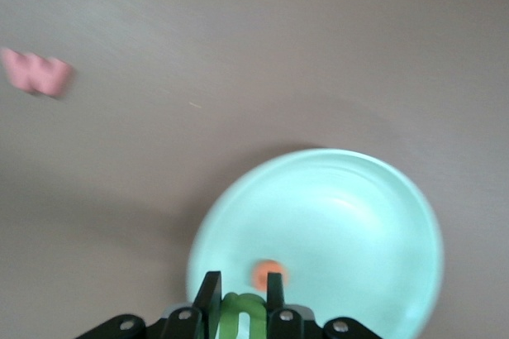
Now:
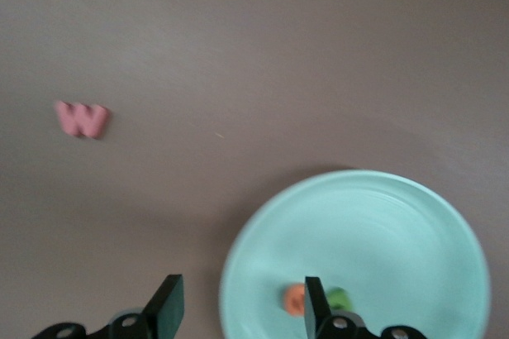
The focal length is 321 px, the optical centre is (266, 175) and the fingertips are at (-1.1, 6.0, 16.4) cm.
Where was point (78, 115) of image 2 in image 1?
[32, 68]
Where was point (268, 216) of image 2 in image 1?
[241, 192]
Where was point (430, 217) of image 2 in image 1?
[393, 197]
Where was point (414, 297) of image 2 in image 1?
[371, 273]
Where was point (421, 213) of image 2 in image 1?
[385, 193]
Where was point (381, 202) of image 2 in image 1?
[347, 180]
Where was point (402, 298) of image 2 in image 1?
[361, 274]
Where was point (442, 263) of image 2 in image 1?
[399, 241]
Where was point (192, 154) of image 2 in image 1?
[163, 123]
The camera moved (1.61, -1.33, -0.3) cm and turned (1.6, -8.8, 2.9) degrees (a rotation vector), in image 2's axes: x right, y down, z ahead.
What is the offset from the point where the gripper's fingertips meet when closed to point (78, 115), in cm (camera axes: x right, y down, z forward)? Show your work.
In image 1: (32, 68)
Lens distortion: small
Without the rotation = (32, 68) rotated by (-1.6, 8.8, -2.9) degrees = (98, 97)
Shift in x = 98 − 78 = 20 px
Pixels from centre = 98 − 266 = -168 px
Depth = (focal length × move right − pixels from centre × move ahead) / shift = (321 × 1.61 − (-168) × (-0.3)) / 20 = (516.81 − 50.4) / 20 = 466.41 / 20 = 23.3 cm
Right of the camera ≈ -13.8 cm
Down from the camera ≈ -4.5 cm
From the fingertips = (right, down, depth) − fingertips = (-13.8, -4.5, 23.3) − (-1.1, 6.0, 16.4) = (-12.7, -10.5, 6.9) cm
Between the fingers? no
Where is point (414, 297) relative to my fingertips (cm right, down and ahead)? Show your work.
In image 1: (371, 273)
Lens distortion: small
Without the rotation = (371, 273) rotated by (-1.6, 8.8, -2.9) degrees = (436, 283)
Shift in x = 436 − 414 = 22 px
Pixels from centre = 436 − 266 = 170 px
Depth = (focal length × move right − pixels from centre × move ahead) / shift = (321 × 1.61 − 170 × (-0.3)) / 22 = (516.81 − (-51)) / 22 = 567.81 / 22 = 25.8 cm
Right of the camera = (x − centre x) × depth / focal length = (414 − 266) × 25.8 / 321 = 11.9 cm
Down from the camera = (y − centre y) × depth / focal length = (297 − 175) × 25.8 / 321 = 9.8 cm
From the fingertips = (right, down, depth) − fingertips = (11.9, 9.8, 25.8) − (-1.1, 6.0, 16.4) = (13.0, 3.8, 9.4) cm
Between the fingers? no
